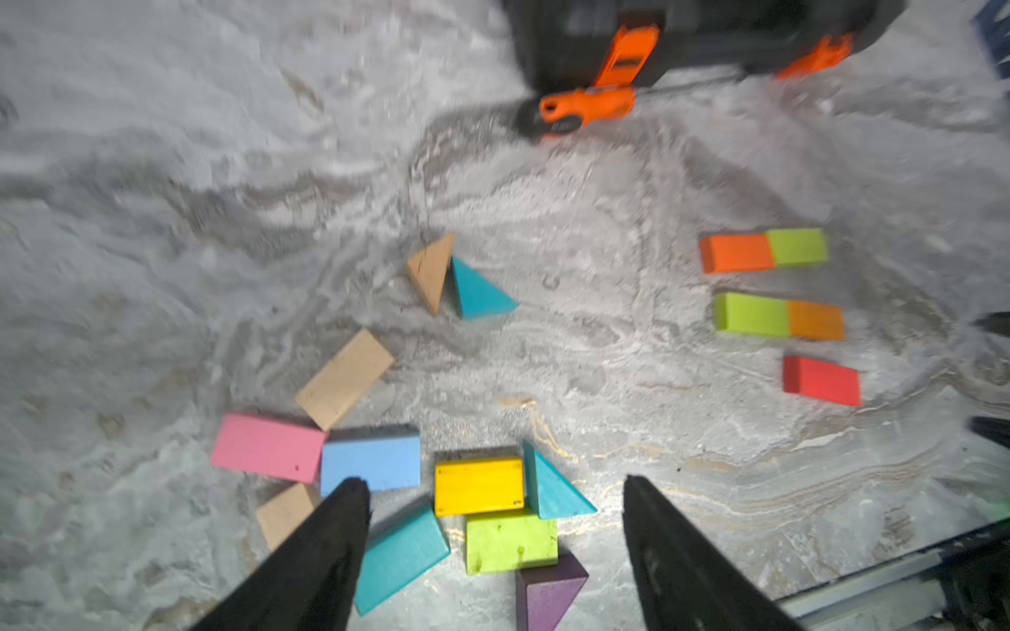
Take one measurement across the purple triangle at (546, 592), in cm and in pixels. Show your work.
Physical size ≈ 3.8 cm
Opposite edges: (517, 593), (578, 592)
Size in the image = √((578 - 517)² + (593 - 592)²) = 61 px
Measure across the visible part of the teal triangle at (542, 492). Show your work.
Physical size ≈ 3.1 cm
Opposite edges: (528, 506), (562, 474)
Size in the image = √((562 - 528)² + (506 - 474)²) = 47 px
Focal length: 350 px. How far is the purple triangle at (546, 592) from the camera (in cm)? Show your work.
Distance from the camera = focal length × physical size / size in the image = 350 × 3.8 / 61 = 21.8 cm
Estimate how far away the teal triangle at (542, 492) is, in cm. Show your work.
Distance from the camera = focal length × physical size / size in the image = 350 × 3.1 / 47 = 23.1 cm
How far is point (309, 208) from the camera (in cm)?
26.5
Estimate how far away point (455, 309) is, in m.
0.27
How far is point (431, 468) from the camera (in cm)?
24.5
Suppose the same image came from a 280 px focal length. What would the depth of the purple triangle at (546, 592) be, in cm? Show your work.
Distance from the camera = focal length × physical size / size in the image = 280 × 3.8 / 61 = 17.4 cm
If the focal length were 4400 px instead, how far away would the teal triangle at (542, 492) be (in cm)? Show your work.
Distance from the camera = focal length × physical size / size in the image = 4400 × 3.1 / 47 = 290.2 cm
